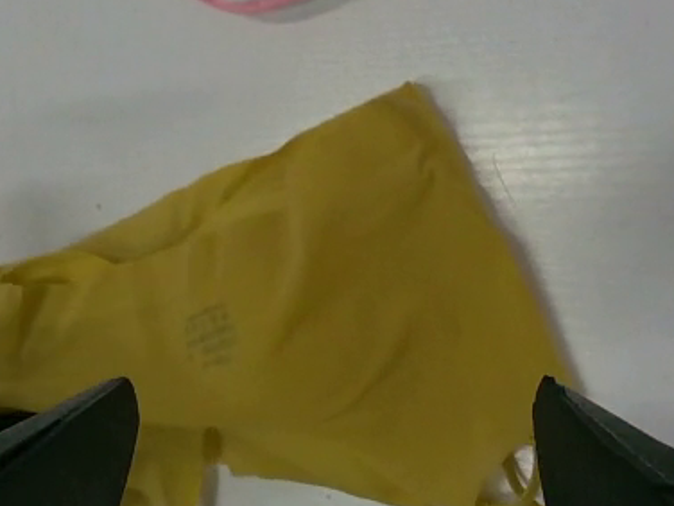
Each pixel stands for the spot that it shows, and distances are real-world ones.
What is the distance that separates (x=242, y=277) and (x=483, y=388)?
0.101m

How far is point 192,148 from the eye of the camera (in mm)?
330

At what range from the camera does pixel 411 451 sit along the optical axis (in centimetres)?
25.8

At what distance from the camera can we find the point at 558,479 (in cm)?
12.6

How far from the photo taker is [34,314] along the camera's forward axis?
327 millimetres

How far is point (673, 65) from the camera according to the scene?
22.0 centimetres

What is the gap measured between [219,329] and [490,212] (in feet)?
0.373

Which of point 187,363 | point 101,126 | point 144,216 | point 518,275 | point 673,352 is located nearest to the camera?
point 673,352

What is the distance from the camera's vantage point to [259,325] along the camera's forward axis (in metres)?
0.266

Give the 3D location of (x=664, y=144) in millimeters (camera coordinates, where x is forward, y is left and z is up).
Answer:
(221, -103, 34)

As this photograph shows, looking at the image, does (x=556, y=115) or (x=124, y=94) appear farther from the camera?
(x=124, y=94)

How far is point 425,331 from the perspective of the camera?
254mm

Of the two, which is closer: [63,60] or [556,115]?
[556,115]

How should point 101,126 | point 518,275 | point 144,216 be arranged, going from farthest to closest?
point 101,126, point 144,216, point 518,275

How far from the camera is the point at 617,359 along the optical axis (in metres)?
0.229

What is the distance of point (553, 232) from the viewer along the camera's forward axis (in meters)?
0.241

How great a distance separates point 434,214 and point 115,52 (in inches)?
7.71

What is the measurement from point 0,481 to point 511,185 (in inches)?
7.71

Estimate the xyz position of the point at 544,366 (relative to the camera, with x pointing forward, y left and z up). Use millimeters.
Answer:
(238, -71, -39)

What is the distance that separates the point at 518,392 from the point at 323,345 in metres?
0.072

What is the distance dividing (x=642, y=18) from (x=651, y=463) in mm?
175

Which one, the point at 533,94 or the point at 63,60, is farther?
the point at 63,60

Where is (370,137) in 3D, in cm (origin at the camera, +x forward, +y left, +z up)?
(26.0, -1.2, 4.2)
